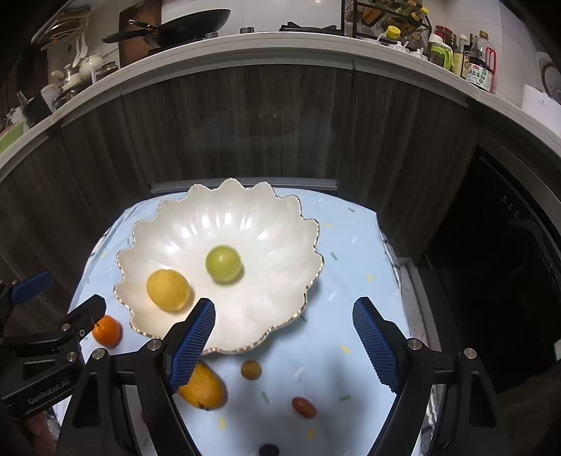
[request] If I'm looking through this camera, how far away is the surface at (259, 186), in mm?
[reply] Approximately 346 mm
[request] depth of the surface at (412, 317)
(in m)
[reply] Approximately 0.700 m
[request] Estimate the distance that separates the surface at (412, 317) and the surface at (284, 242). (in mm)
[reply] Approximately 698 mm
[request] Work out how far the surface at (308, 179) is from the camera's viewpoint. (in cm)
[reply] Approximately 57.3 cm
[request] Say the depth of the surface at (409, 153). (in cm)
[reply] Approximately 48.5 cm
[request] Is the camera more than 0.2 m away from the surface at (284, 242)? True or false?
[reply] True
